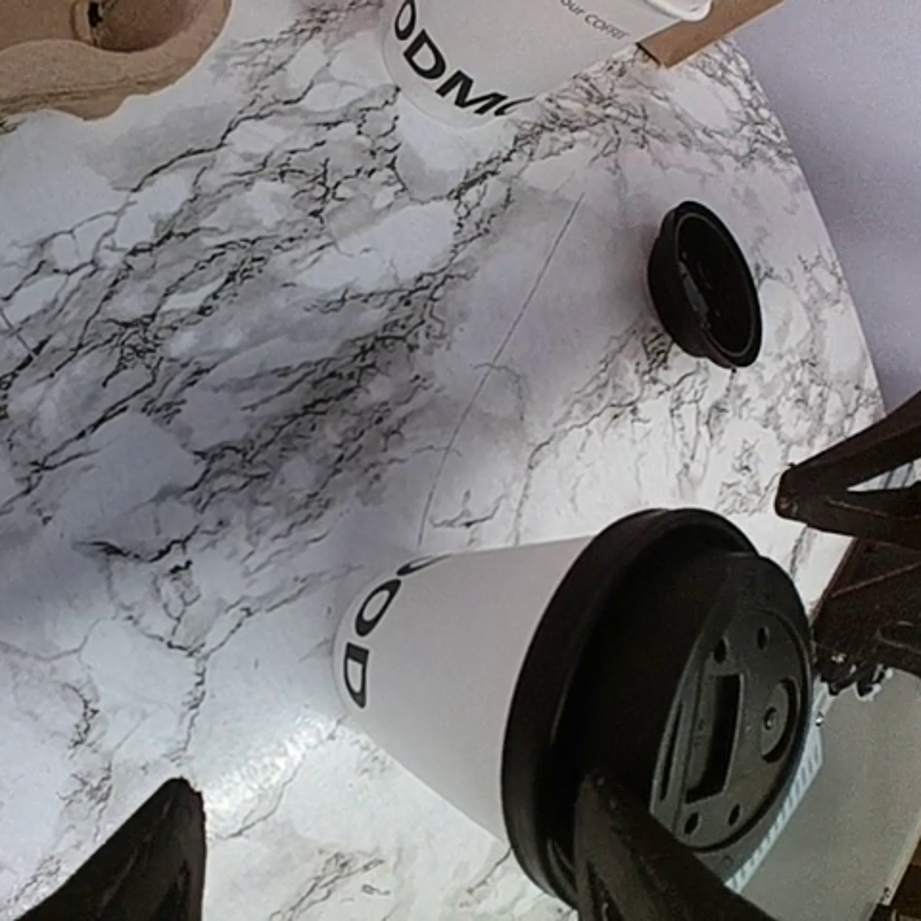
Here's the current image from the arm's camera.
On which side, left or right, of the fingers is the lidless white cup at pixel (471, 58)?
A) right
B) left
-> A) right
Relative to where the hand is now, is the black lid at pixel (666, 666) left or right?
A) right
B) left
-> A) right
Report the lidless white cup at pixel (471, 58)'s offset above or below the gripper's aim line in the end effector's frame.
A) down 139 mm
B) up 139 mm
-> B) up 139 mm
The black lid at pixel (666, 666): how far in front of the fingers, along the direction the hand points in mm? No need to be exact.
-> 9 mm
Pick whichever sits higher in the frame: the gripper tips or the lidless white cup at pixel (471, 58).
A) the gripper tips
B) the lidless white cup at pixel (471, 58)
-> B) the lidless white cup at pixel (471, 58)
